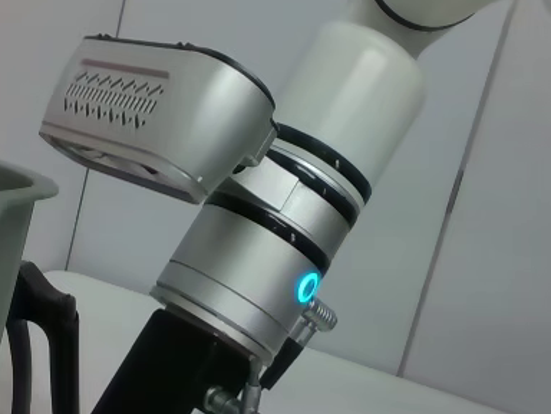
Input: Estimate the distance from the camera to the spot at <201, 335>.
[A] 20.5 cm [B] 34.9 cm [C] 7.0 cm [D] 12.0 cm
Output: B
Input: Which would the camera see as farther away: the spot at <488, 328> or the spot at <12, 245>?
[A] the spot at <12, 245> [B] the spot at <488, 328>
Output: B
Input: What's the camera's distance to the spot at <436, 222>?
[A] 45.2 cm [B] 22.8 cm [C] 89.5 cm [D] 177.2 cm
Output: C
